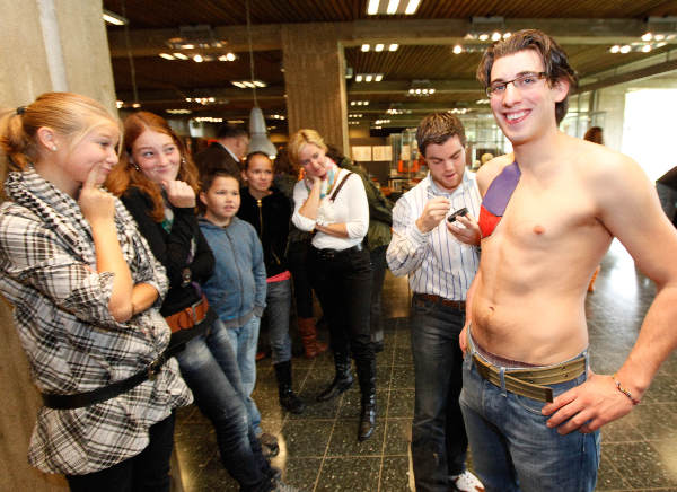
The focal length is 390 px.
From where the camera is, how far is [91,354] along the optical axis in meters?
1.14

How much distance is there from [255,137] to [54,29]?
3107mm

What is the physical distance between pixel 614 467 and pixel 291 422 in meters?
1.87

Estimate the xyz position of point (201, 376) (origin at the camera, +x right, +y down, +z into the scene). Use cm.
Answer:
(-57, 54, 162)

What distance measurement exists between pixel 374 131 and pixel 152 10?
50.3 ft

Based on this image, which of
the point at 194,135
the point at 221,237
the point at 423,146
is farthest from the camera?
the point at 194,135

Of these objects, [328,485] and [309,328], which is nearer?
[328,485]

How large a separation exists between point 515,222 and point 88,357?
127 centimetres

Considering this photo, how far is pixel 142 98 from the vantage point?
12133 mm

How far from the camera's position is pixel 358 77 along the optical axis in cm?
1042

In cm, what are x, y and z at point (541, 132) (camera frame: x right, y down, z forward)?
(51, -29, 98)

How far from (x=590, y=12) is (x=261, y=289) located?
7544 millimetres

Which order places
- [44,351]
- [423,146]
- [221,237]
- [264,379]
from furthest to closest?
[264,379] → [221,237] → [423,146] → [44,351]

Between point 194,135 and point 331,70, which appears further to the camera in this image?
point 194,135

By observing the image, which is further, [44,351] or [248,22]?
[248,22]

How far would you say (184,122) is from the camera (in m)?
17.8

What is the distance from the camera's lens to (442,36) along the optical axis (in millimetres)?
6586

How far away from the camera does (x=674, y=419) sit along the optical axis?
241 centimetres

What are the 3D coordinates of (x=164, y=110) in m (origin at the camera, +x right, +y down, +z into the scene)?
(-6.51, -5.08, 14.54)

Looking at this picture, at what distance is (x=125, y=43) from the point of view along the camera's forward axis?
646cm

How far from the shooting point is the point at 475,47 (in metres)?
7.05

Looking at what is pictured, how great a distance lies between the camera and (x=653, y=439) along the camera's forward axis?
2.25 meters

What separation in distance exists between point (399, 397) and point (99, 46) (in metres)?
2.75
